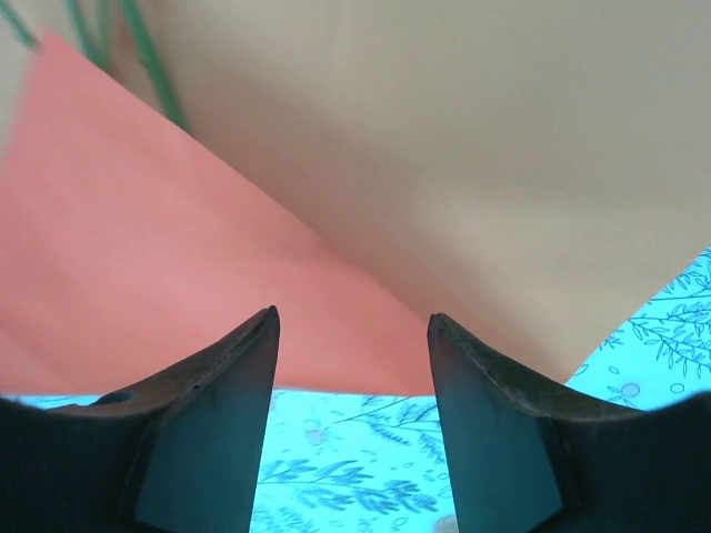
Of the pair the point at (x=586, y=413) and the point at (x=256, y=238), the one farther out is the point at (x=256, y=238).
Checking the point at (x=9, y=385) against the point at (x=293, y=30), the farther from the camera turns out to be the point at (x=9, y=385).
The point at (x=231, y=61) and the point at (x=409, y=470) sit about 243 mm from each other.
The z-distance from the camera to the point at (x=409, y=470) is 255 mm.
From the viewpoint of this photo, the point at (x=231, y=61) is 215 mm away.
